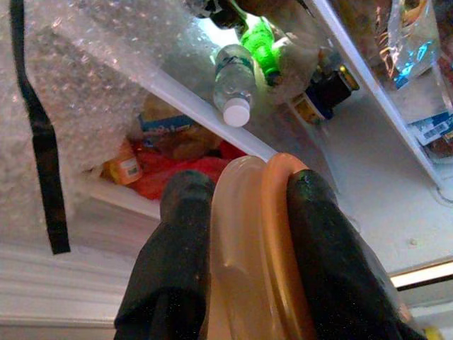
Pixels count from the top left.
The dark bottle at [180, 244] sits 6.1 cm from the camera.
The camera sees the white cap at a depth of 32.2 cm.
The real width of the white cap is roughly 3.0 cm.
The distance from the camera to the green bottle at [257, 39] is 51.6 cm.
